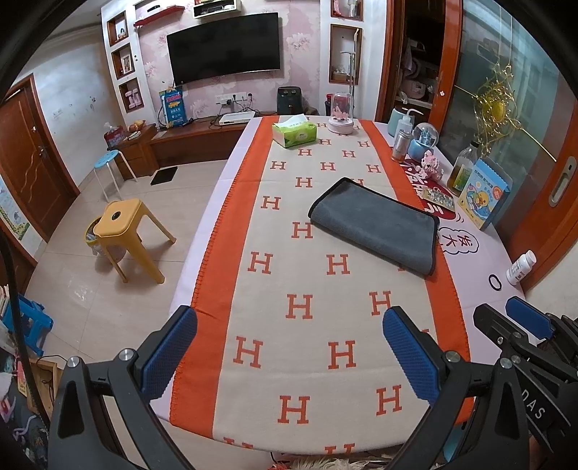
Q: camera to the yellow stool distance pls
A: 0.929 m
Q: Are the camera and the surface at [334, 208] separated by more than 0.3 m? Return a boolean.
A: true
Q: Give a pixel on a green tissue box, and its distance along the optical axis in m.
A: [293, 133], 0.683 m
